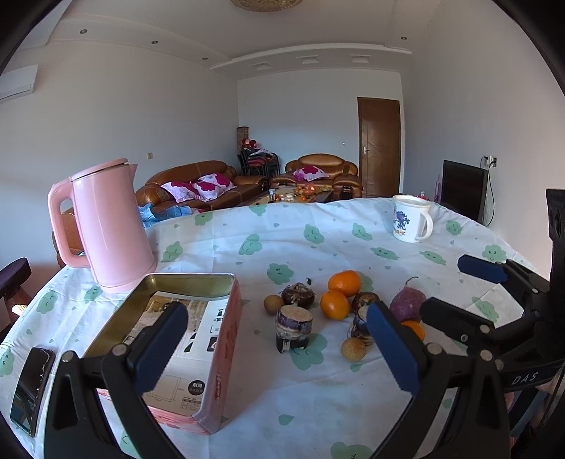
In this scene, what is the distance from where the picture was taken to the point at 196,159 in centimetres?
331.0

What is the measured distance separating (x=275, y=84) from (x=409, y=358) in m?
5.015

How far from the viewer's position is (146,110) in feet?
7.045

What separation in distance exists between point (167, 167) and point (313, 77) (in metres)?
3.368

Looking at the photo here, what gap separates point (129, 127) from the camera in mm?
1983

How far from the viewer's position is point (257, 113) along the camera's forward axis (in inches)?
162.74

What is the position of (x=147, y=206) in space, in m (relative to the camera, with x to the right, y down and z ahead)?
(-0.893, -0.244, 1.296)

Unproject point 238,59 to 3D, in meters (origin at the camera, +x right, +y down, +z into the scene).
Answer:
(-0.691, -3.354, 2.871)

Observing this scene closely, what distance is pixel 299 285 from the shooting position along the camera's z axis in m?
0.284

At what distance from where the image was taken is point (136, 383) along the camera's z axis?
2.04 inches

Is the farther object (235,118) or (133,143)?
(235,118)

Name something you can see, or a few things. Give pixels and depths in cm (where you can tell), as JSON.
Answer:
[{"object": "cane stub", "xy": [293, 327], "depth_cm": 20.8}, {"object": "open pink tin", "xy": [197, 339], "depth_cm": 23.1}, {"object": "pink kettle", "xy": [109, 226], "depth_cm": 28.7}, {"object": "white mug", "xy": [411, 219], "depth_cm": 41.8}, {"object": "phone", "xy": [33, 385]}]

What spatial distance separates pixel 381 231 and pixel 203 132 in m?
3.790

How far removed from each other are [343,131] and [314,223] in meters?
4.098

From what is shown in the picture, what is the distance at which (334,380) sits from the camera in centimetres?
17.5

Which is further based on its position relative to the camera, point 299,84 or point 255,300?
point 299,84

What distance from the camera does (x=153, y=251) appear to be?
0.438m

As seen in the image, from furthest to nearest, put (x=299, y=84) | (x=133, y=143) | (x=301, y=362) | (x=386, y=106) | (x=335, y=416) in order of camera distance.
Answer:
(x=299, y=84)
(x=386, y=106)
(x=133, y=143)
(x=301, y=362)
(x=335, y=416)
